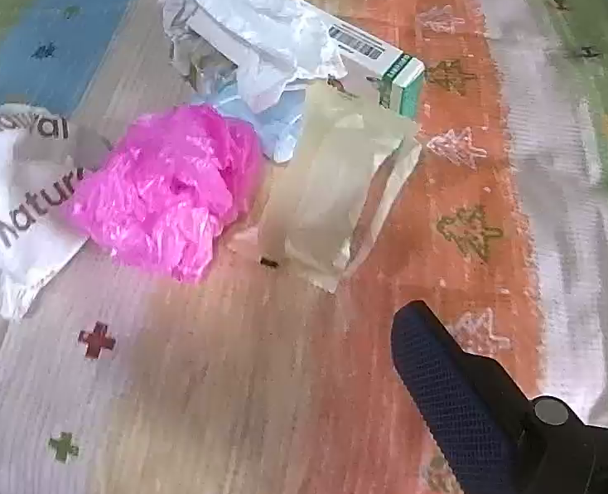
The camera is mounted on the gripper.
1. Which object, pixel x=600, y=95 or pixel x=223, y=477, has more distance to the camera?
A) pixel x=223, y=477
B) pixel x=600, y=95
B
2. Which object, pixel x=110, y=476 or pixel x=383, y=266, has more distance to the camera?
A) pixel x=110, y=476
B) pixel x=383, y=266
B
3. Estimate depth: pixel x=144, y=486.
A) 21.9 centimeters
B) 178.6 centimeters
C) 44.1 centimeters
D) 88.7 centimeters
A
4. How far does pixel x=375, y=194 lie from the point of view of this shot?
A) 9.0 centimeters
B) 14.6 centimeters
C) 23.5 centimeters
C
